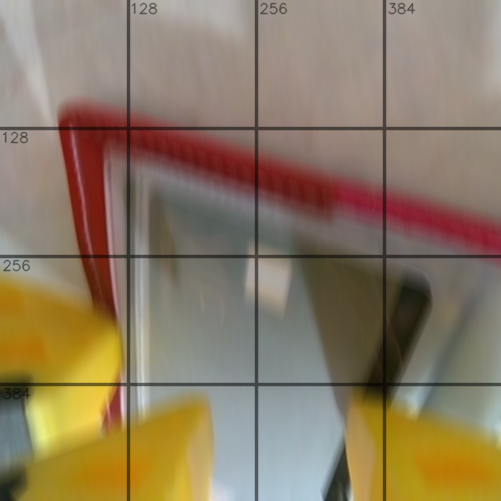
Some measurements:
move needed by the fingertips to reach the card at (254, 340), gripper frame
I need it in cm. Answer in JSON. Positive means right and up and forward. {"right_cm": -0.5, "up_cm": 1.2, "forward_cm": 1.1}
